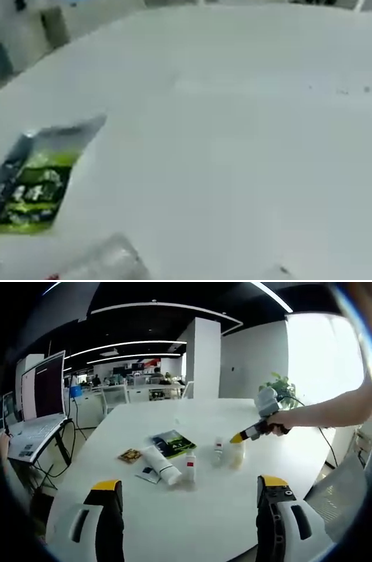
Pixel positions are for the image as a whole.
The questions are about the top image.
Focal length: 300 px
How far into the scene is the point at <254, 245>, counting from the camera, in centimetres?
17.1 cm
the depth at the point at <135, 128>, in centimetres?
30.7 cm
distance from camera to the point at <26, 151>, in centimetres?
30.8 cm
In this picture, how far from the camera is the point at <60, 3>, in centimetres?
259.8 cm
